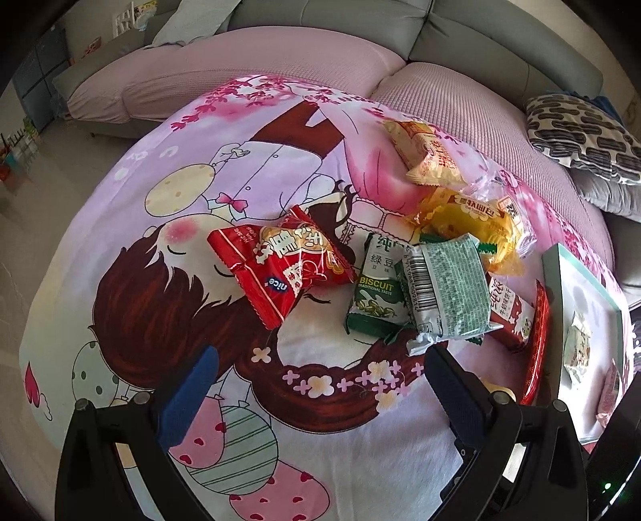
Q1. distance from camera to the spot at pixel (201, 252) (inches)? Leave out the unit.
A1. 6.7

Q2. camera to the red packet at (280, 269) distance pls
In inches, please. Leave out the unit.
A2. 5.4

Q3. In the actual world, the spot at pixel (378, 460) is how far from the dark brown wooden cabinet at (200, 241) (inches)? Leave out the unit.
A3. not found

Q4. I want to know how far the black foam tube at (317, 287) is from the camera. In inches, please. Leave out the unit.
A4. no black foam tube in view

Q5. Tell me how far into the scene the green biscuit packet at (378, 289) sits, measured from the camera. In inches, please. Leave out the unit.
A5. 6.1

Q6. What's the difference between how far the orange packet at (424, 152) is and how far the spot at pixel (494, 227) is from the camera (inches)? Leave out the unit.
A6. 1.9

